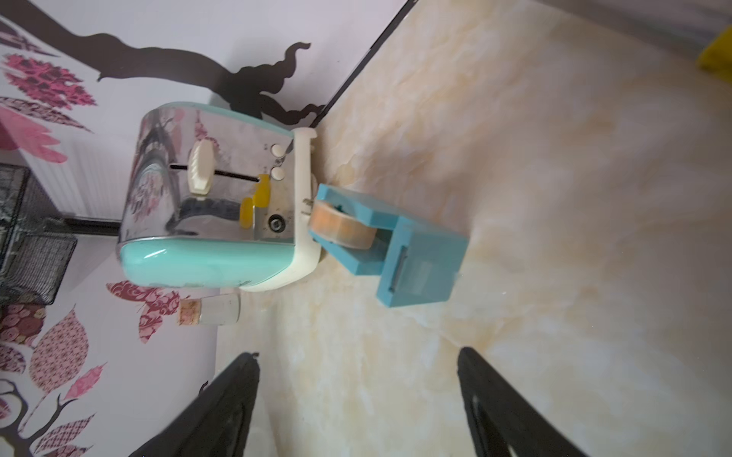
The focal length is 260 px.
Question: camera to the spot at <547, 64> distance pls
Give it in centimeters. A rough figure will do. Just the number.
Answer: 14

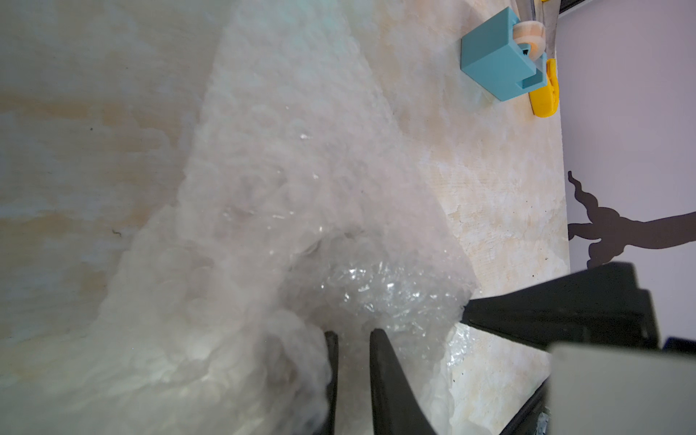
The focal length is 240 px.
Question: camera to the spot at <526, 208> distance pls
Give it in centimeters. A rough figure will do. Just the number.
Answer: 41

